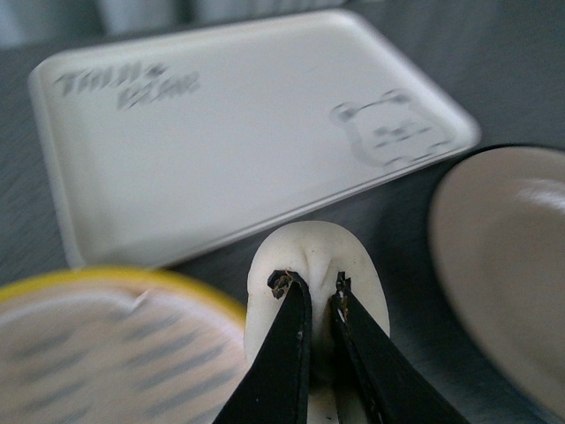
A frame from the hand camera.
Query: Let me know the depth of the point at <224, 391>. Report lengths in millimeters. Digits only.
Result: 179
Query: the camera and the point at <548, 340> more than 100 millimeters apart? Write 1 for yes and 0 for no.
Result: 1
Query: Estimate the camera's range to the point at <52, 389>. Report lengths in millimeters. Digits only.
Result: 172
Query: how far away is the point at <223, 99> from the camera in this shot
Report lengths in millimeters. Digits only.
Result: 354
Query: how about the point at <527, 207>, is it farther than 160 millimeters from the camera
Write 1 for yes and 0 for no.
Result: 1
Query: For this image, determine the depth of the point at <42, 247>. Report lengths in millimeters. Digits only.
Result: 235
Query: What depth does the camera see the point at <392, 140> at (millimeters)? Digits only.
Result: 344
